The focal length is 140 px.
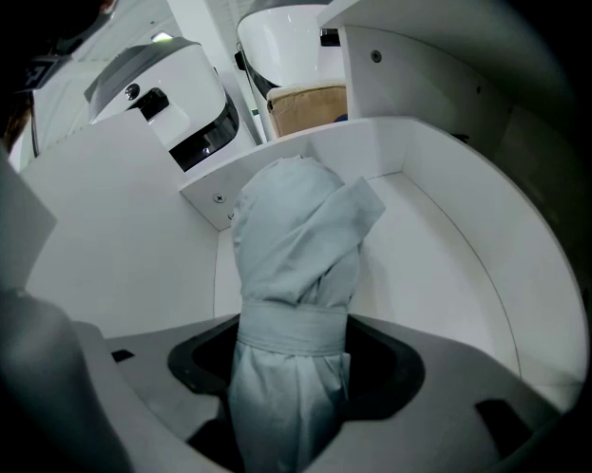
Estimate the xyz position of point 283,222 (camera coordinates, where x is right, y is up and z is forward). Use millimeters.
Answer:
(-8, 9, 88)

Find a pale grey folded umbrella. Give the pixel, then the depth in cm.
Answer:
(296,270), 7.8 cm

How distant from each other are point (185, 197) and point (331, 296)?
0.182 meters

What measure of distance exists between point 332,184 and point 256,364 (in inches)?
4.86

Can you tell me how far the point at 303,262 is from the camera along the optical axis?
0.080 metres

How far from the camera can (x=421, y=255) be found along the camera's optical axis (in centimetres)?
11.0

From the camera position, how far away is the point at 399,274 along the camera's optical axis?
10.8 cm

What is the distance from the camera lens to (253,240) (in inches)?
3.65

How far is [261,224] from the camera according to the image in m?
0.093

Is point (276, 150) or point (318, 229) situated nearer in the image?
point (318, 229)

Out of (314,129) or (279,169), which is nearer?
(279,169)

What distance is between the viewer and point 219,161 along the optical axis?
0.450 meters

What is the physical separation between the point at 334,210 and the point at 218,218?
156 mm

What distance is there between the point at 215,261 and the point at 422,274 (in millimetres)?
225

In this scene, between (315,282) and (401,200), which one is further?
(401,200)

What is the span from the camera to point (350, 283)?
0.282ft

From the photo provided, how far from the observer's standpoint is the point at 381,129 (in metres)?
0.128

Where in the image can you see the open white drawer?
(448, 240)

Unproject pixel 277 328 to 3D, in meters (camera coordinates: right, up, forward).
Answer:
(-0.010, -0.050, 0.070)
